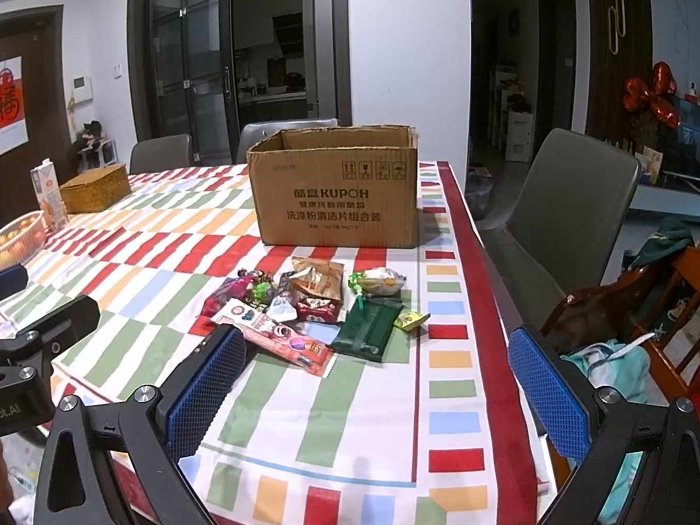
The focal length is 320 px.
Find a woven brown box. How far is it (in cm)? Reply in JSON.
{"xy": [108, 178], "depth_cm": 67.2}
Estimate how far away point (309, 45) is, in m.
1.63
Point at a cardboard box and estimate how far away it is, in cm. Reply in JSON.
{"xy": [321, 185], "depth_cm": 41.8}
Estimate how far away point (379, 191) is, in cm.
41.7
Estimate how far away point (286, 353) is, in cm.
27.2
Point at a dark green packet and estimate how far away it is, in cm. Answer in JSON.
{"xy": [365, 333], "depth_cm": 30.4}
